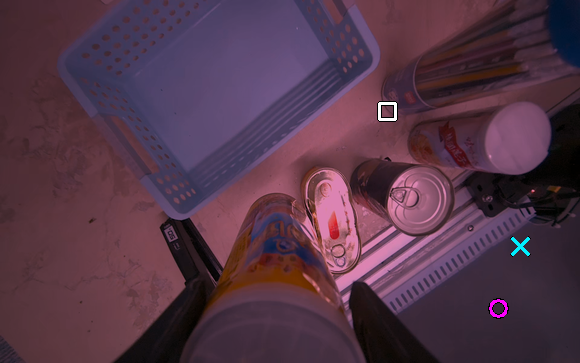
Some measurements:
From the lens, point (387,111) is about 30.8 cm away.
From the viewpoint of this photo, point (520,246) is 33.9 cm away.
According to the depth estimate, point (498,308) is 35.0 cm from the camera.
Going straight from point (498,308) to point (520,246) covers 10.6 cm.
